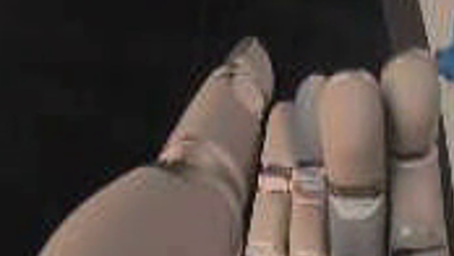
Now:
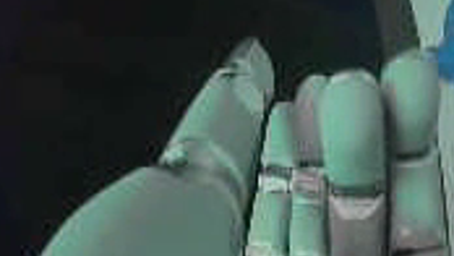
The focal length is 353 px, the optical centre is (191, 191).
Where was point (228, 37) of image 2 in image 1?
[228, 37]
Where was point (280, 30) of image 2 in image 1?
[282, 29]
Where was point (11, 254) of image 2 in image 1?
[16, 255]
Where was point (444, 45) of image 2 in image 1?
out of view
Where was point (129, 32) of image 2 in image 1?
[133, 32]
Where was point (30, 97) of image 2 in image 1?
[34, 98]
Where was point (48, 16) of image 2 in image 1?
[52, 17]
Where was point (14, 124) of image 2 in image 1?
[18, 124]
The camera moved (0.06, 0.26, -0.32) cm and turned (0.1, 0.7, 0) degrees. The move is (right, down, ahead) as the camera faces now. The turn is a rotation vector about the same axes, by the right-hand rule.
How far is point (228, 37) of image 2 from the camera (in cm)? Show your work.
Match in image 1: (228, 37)
Lens distortion: too large to triangulate
Depth by eye ~ 74.3 cm
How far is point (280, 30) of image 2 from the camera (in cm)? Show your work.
Match in image 1: (282, 29)
Lens distortion: too large to triangulate
Depth by eye ~ 72.6 cm
